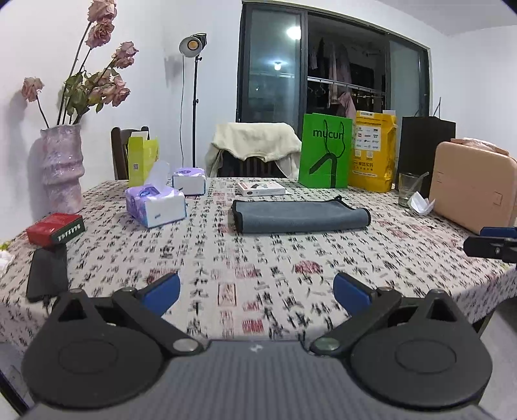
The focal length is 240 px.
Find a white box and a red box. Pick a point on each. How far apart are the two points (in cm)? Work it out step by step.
White box: at (261, 187), depth ≈ 71.7 cm
Red box: at (58, 228), depth ≈ 34.6 cm
Difference across the image ≈ 40.7 cm
Depth difference = 71.7 − 34.6 = 37.1 cm
Total distance = √(difference across the image² + depth difference²) = √(40.7² + 37.1²) = 55.1 cm
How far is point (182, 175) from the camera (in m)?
0.663
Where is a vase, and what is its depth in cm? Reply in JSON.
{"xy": [61, 166], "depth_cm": 44.5}
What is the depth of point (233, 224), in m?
0.496
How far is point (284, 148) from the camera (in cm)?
161.3
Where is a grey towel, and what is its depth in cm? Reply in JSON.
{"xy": [332, 215], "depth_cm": 49.4}
